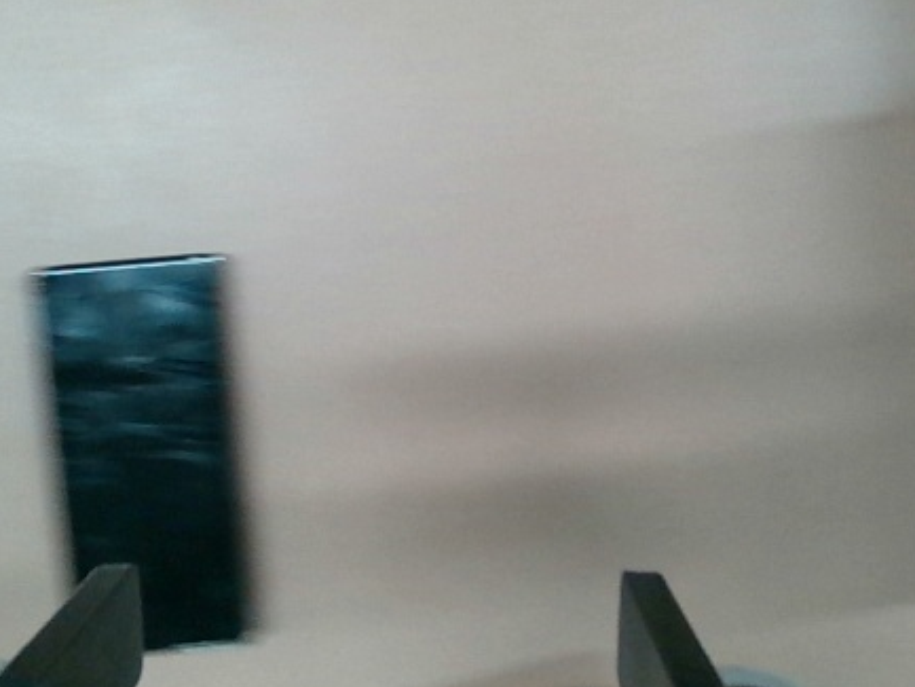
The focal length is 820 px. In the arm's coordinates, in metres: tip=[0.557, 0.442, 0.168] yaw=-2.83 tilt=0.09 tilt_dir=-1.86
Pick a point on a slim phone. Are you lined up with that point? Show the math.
Slim phone: pixel (136, 328)
Going straight down, the gripper lands at: (389, 423)
Error right in the picture ≈ -0.100 m
Error up in the picture ≈ 0.041 m
Picture right, in the arm's axes = (cos(yaw), sin(yaw)) = (cos(-2.83), sin(-2.83)) = (-0.952, -0.307)
Picture up, in the arm's axes = (-sin(yaw), cos(yaw)) = (0.307, -0.952)
Move = error right · picture right + error up · picture up = -0.100 · (-0.952, -0.307) + 0.041 · (0.307, -0.952) = (0.108, -0.008) m
New position = tip + move = (0.557, 0.442) + (0.108, -0.008) = (0.665, 0.434) m
Length of the move = √(0.108² + (-0.008)²) = 0.108 m
Lined up (within 0.02 m)? 0.108 ≥ 0.02, so no
